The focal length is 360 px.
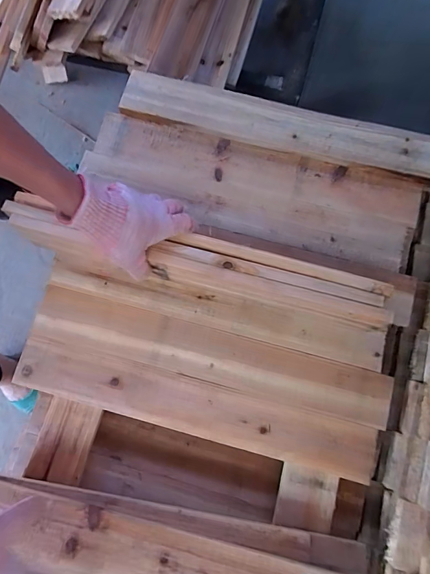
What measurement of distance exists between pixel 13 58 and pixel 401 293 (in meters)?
0.912

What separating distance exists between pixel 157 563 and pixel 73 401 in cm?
22.6

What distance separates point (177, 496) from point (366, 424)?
0.281 meters

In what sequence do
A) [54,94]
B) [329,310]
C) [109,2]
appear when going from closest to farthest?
[329,310], [109,2], [54,94]

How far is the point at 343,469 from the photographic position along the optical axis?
47.4 centimetres

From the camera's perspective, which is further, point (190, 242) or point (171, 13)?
point (171, 13)

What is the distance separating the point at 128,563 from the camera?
0.404 metres

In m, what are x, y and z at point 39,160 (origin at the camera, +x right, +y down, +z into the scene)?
(-0.168, -0.121, 0.348)

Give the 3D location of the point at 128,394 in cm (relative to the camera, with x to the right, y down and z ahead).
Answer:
(-11.8, 14.6, 49.5)

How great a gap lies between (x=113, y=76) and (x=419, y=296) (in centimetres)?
97.6

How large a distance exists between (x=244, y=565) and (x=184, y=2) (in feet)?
3.494

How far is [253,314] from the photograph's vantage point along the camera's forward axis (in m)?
0.510

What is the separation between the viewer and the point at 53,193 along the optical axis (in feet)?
1.195

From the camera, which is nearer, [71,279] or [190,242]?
[190,242]

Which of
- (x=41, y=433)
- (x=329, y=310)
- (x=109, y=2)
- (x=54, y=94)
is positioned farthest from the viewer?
(x=54, y=94)

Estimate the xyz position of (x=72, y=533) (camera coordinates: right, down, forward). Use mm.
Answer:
(-161, 278, 410)

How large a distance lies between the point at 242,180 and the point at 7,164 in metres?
0.319

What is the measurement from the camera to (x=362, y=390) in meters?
0.488

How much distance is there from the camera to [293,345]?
19.78 inches

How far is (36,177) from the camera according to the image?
35.1cm

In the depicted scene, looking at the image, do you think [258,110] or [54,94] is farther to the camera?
[54,94]

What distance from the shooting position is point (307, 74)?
763 millimetres

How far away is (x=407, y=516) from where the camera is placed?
1.370 feet
